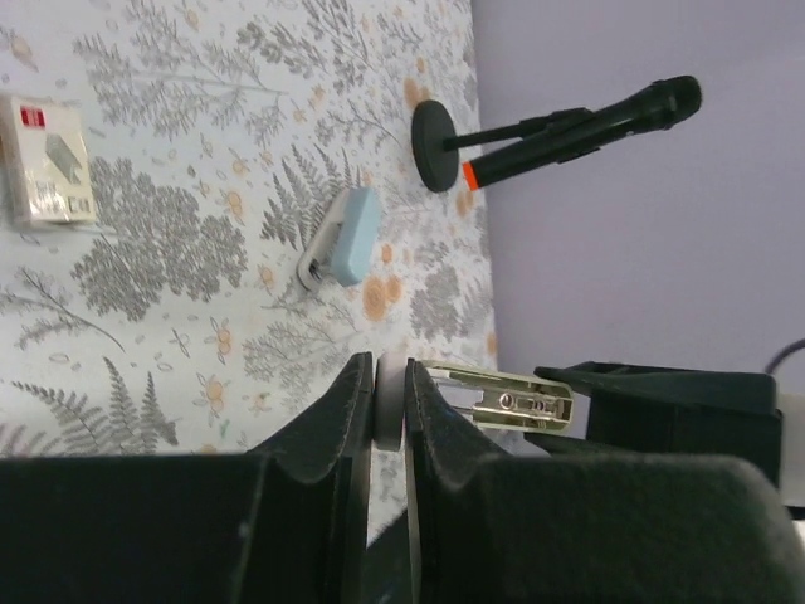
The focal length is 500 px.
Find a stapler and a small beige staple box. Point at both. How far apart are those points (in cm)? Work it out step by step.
Stapler: pixel (340, 251), depth ≈ 38.7 cm
Small beige staple box: pixel (45, 160), depth ≈ 22.3 cm
Offset in the image plane ≈ 12.0 cm
Depth offset = 38.7 - 22.3 = 16.4 cm
Total distance = sqrt(offset in the image plane^2 + depth offset^2) = sqrt(12.0^2 + 16.4^2) = 20.3 cm
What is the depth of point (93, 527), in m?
0.031
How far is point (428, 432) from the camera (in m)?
0.086
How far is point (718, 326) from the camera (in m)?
0.712
